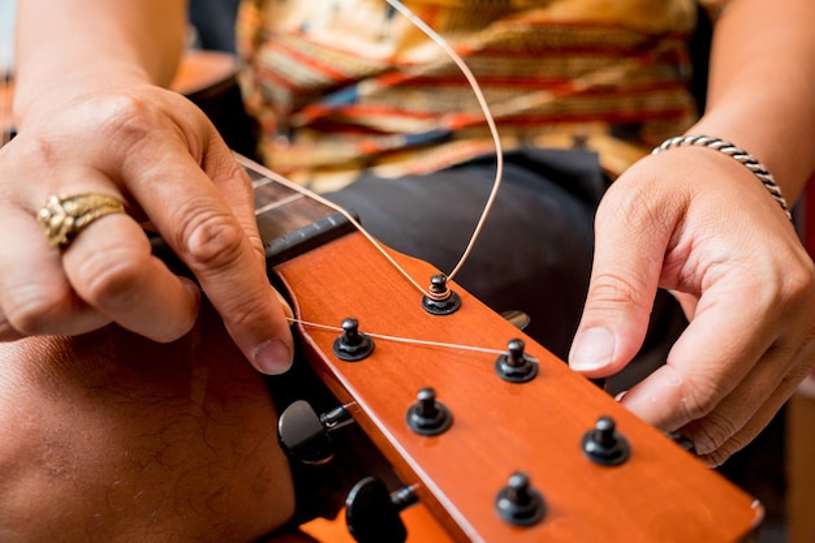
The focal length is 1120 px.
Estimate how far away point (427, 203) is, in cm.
45.1
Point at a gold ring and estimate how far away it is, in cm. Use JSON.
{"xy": [74, 215], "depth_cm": 31.7}
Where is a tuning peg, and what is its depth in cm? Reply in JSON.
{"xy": [310, 431], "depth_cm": 33.1}
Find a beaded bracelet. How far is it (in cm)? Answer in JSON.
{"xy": [732, 154], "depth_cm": 40.4}
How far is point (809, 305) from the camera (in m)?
0.36
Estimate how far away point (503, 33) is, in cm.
49.1
